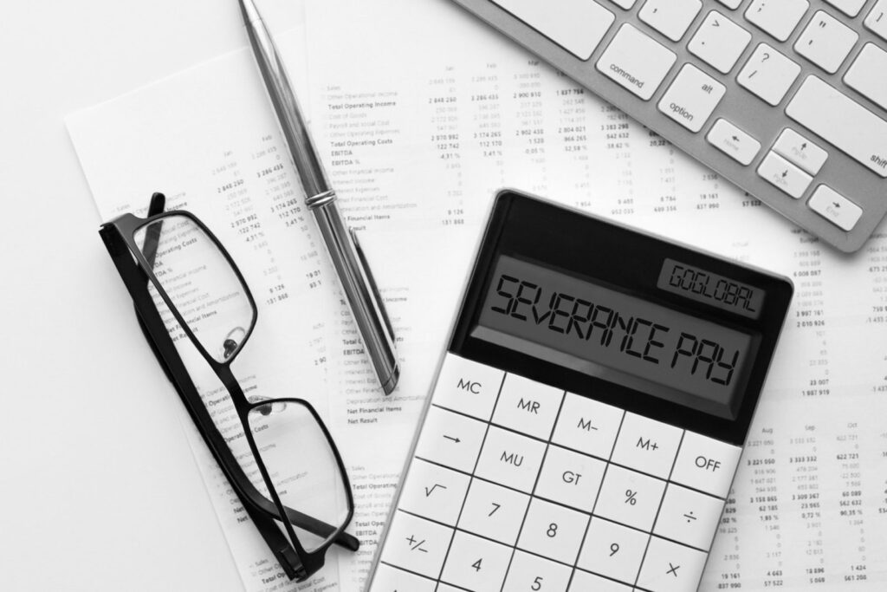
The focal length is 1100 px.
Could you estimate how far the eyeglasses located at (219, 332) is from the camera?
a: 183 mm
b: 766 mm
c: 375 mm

c

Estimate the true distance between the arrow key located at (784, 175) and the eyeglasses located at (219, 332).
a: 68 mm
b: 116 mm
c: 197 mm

c

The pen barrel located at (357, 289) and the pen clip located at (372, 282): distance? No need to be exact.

6 mm

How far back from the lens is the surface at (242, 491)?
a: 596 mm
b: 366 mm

b

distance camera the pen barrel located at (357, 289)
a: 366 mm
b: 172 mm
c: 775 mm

a

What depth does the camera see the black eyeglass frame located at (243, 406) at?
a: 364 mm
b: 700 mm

a

